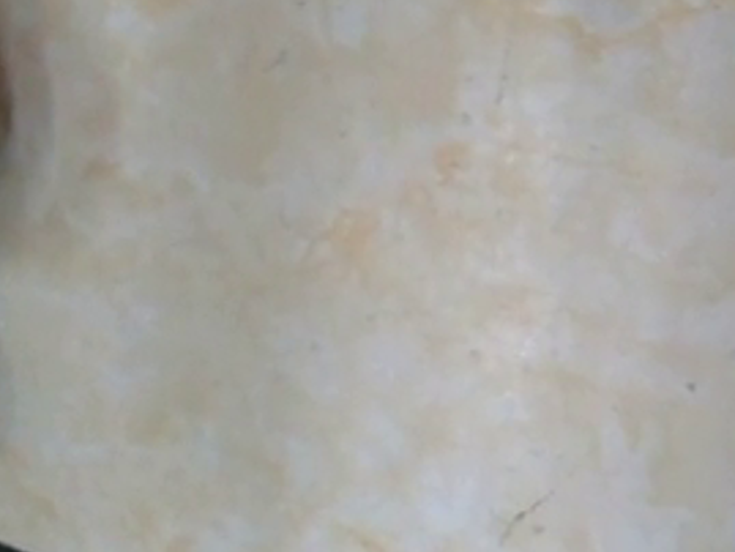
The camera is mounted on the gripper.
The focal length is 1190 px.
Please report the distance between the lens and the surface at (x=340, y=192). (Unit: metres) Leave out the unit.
0.417
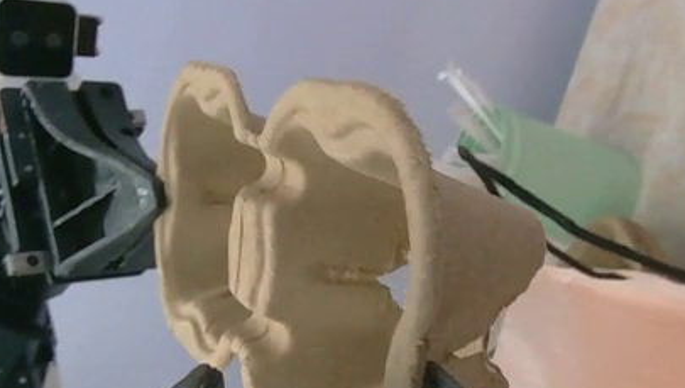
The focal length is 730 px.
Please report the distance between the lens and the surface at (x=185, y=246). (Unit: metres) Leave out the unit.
0.288
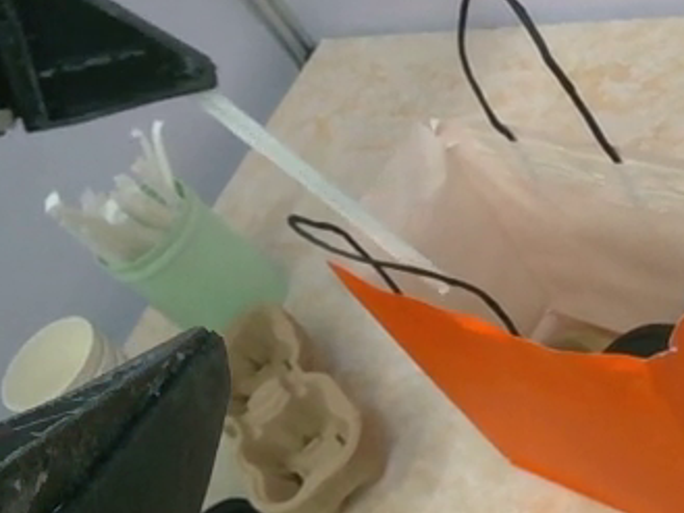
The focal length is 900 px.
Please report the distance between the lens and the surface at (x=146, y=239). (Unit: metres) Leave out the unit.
0.821
